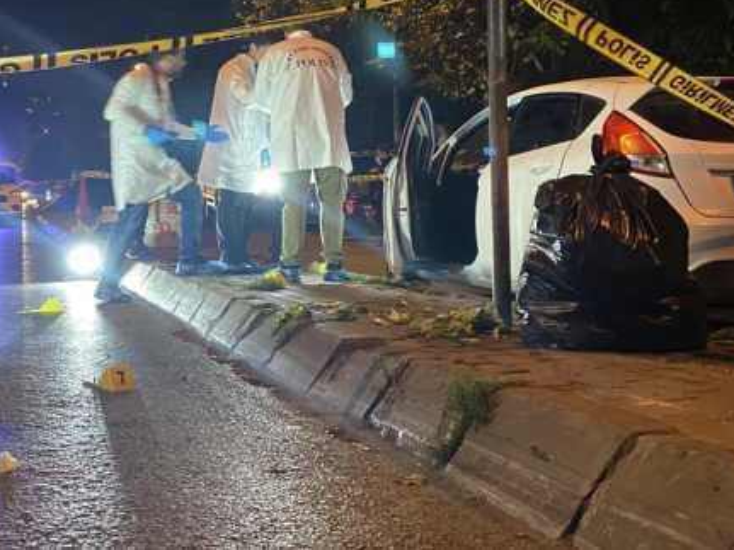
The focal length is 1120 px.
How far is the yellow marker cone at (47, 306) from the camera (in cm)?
890.6
